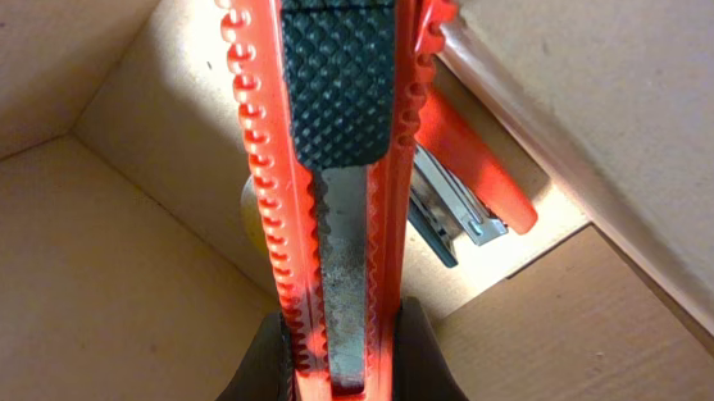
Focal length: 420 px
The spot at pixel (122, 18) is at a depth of 0.135 m.
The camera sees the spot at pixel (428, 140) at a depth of 0.142 m.
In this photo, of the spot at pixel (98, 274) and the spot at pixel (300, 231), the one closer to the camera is the spot at pixel (300, 231).
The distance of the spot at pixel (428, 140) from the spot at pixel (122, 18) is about 0.112 m.
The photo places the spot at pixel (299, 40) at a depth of 0.052 m.
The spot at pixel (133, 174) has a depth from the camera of 0.180 m.
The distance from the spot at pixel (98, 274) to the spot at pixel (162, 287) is 0.025 m.
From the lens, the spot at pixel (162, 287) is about 0.167 m away.
